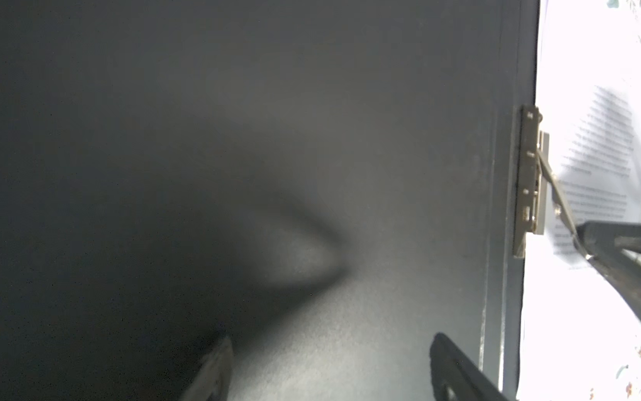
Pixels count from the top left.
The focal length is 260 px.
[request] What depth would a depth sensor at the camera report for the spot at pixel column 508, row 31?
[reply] 16.1 cm.
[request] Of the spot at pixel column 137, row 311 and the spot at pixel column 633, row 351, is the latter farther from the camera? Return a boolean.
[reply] True
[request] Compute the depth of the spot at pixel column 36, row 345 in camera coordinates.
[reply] 7.5 cm.
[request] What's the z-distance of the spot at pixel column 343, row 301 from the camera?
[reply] 11.6 cm.
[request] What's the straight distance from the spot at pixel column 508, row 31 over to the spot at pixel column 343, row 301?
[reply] 18.5 cm.
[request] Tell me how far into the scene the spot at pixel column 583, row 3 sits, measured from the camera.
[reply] 20.8 cm.
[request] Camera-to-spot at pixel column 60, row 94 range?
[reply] 7.6 cm.
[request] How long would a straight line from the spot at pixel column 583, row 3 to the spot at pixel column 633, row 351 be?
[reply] 34.8 cm.
